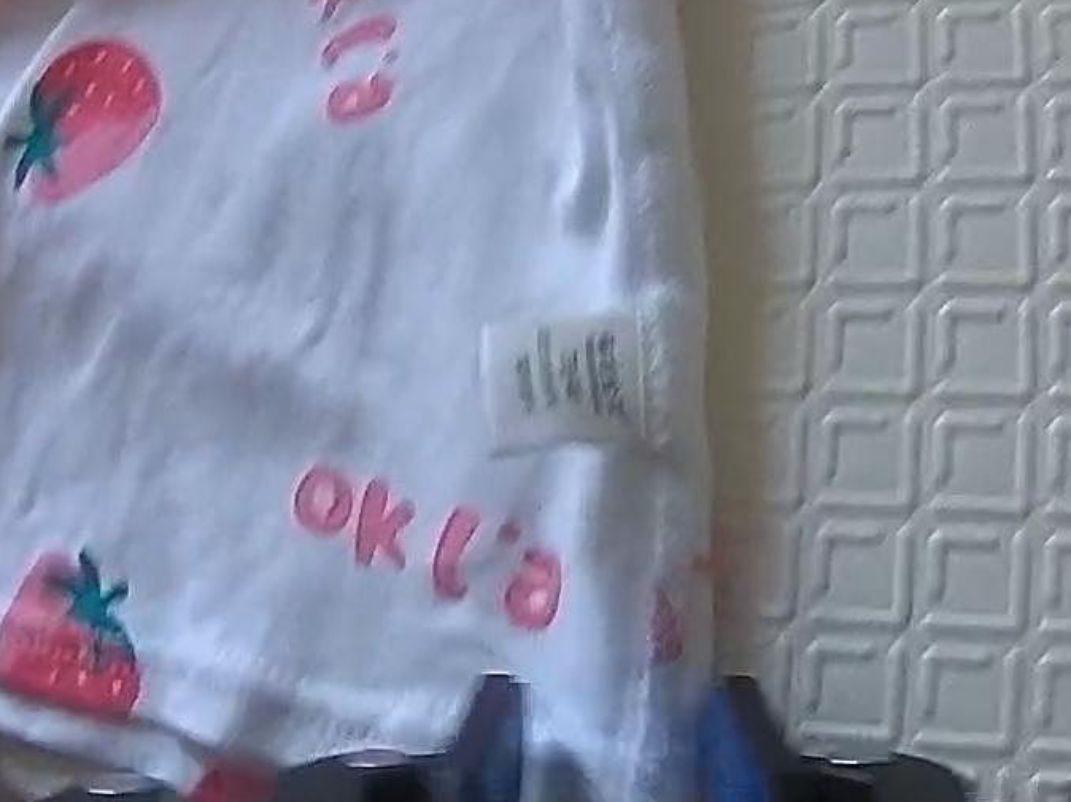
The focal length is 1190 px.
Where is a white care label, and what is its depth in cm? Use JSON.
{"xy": [558, 377], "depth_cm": 18.5}
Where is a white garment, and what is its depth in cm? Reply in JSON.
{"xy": [258, 183], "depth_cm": 22.2}
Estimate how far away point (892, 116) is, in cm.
18.6
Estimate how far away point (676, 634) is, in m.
0.173
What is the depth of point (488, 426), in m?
0.194
